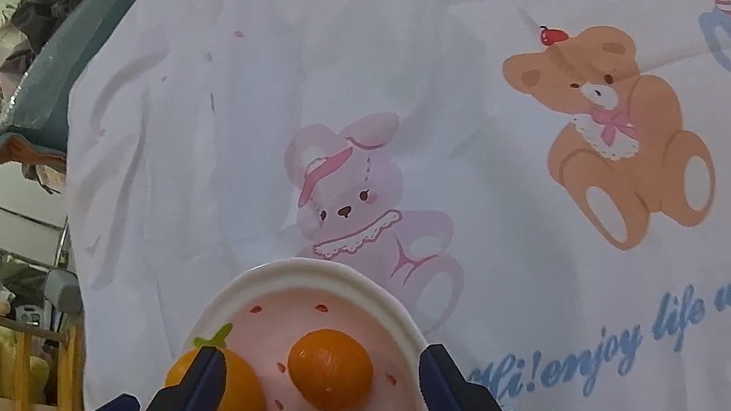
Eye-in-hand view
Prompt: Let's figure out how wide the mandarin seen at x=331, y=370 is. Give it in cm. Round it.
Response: 4 centimetres

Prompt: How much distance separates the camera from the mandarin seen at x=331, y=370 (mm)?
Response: 165 millimetres

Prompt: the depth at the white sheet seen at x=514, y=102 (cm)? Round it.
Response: 17 centimetres

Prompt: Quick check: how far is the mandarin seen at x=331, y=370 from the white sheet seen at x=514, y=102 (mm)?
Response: 169 millimetres

